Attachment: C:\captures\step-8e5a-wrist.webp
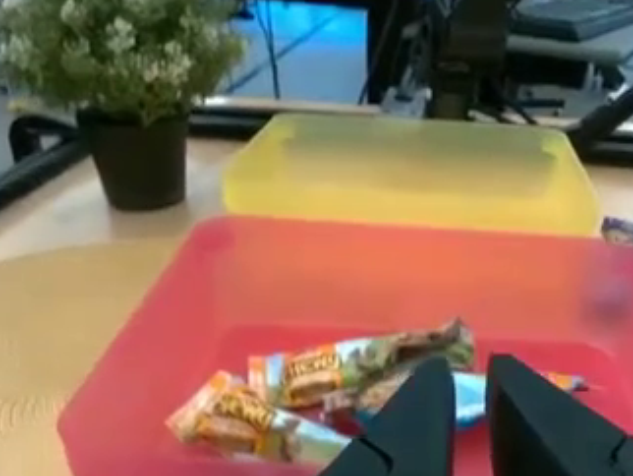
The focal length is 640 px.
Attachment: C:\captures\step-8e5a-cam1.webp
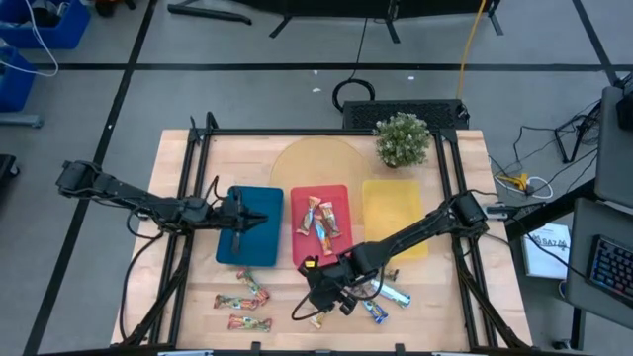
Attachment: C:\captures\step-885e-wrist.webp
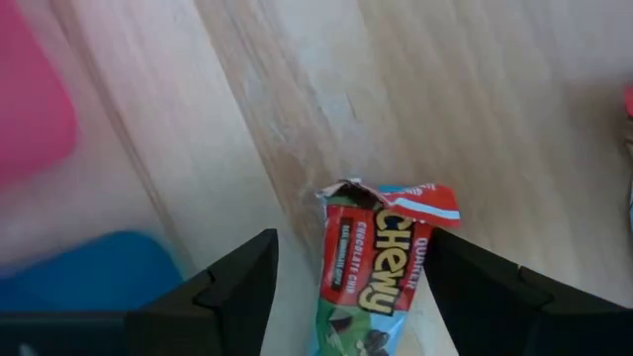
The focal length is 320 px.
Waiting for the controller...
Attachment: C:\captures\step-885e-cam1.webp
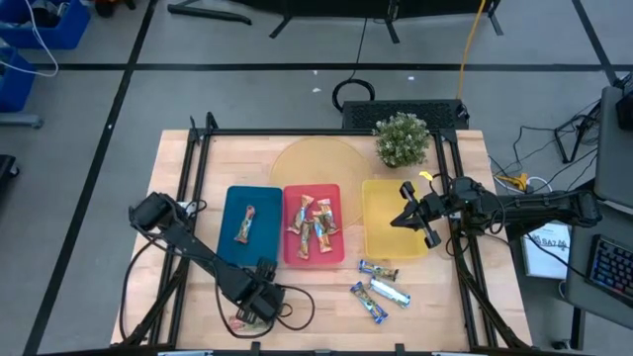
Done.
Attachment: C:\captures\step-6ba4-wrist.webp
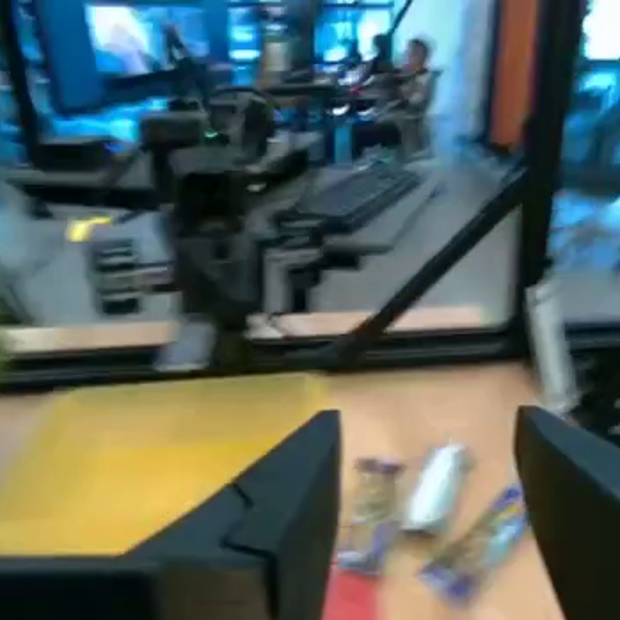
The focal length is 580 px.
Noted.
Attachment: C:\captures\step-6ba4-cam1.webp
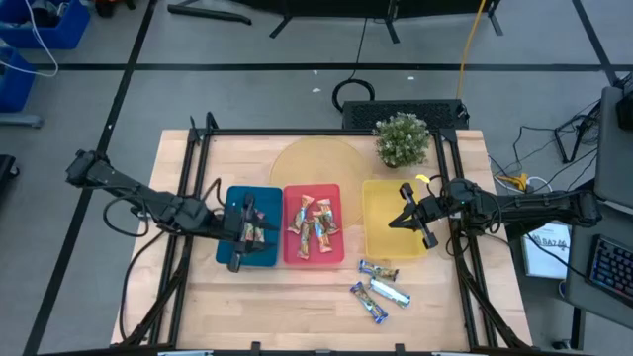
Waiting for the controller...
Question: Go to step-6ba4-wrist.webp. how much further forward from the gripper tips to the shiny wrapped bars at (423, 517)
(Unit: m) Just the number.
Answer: 0.292

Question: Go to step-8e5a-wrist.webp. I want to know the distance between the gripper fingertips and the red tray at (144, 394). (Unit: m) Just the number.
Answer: 0.210

